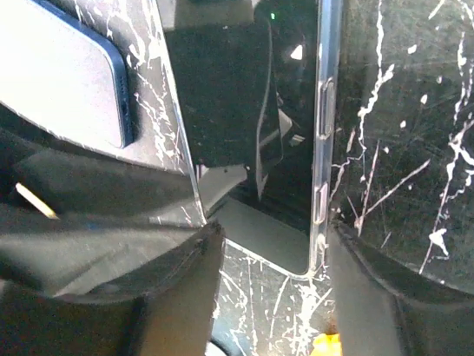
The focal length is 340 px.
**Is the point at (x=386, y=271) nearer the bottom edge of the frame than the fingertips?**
Yes.

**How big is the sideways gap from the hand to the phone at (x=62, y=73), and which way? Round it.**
Something like 0.13 metres left.

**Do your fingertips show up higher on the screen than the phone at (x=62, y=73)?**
No.

